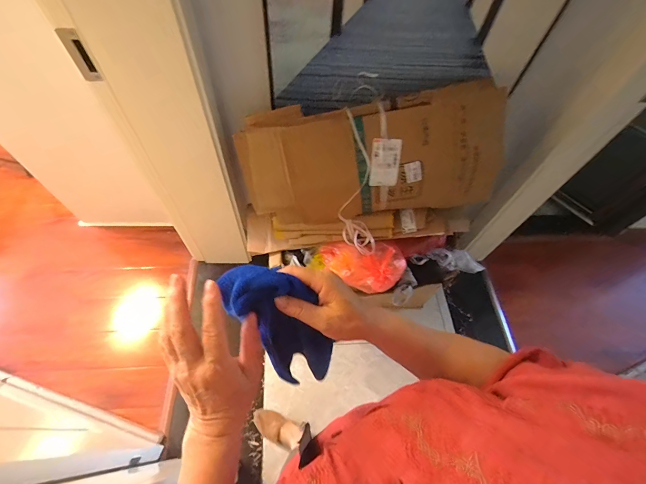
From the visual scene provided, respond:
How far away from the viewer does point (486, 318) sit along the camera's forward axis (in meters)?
1.418

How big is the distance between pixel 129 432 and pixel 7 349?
740mm

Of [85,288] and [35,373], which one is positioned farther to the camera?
[85,288]

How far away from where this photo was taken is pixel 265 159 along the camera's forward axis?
2.838 ft

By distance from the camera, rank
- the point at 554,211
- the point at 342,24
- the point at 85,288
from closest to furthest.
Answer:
the point at 342,24 → the point at 85,288 → the point at 554,211

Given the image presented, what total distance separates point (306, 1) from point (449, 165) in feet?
1.865

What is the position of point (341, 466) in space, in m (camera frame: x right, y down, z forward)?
(0.017, 0.201, 0.278)

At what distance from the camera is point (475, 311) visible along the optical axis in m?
1.431

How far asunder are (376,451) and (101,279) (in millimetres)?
1642

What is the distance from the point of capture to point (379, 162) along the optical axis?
86.8 centimetres

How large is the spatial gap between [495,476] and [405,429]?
80mm

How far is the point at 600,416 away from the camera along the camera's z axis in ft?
0.724

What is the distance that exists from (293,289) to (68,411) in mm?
1223

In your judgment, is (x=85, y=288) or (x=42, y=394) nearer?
(x=42, y=394)

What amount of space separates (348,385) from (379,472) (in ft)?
3.422

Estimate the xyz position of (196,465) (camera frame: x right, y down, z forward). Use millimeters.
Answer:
(-120, 212, 296)

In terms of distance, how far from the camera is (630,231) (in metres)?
1.667

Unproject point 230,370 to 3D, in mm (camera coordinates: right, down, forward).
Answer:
(-89, 123, 300)

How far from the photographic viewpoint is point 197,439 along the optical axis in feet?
1.006

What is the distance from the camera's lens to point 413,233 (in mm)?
1065

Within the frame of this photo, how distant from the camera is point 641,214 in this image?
1.699 m

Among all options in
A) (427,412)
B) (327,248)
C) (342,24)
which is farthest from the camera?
(327,248)

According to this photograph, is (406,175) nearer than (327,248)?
Yes
